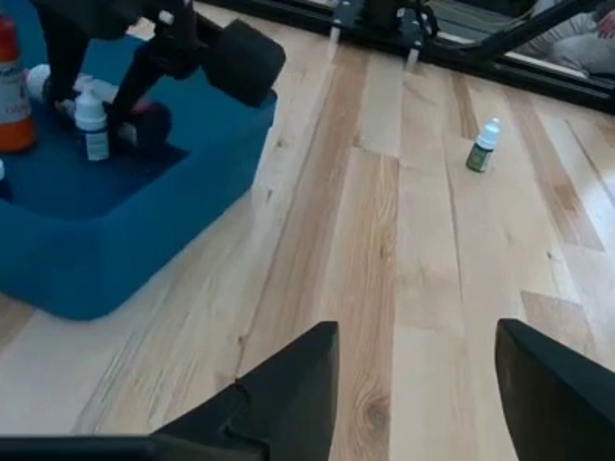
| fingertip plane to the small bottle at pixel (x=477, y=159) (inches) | 14.6 |
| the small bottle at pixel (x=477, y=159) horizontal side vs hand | right |
